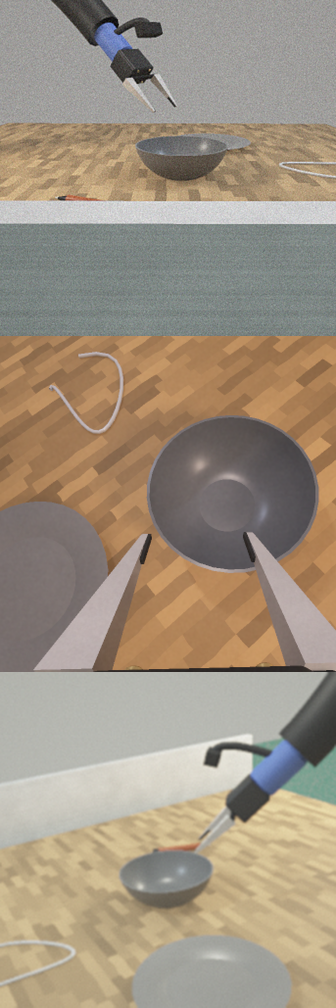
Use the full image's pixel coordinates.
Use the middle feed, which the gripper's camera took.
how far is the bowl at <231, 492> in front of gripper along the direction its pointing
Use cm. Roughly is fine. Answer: 13 cm
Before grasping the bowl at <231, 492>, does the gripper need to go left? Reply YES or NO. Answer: NO
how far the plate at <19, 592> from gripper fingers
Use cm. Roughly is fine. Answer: 26 cm
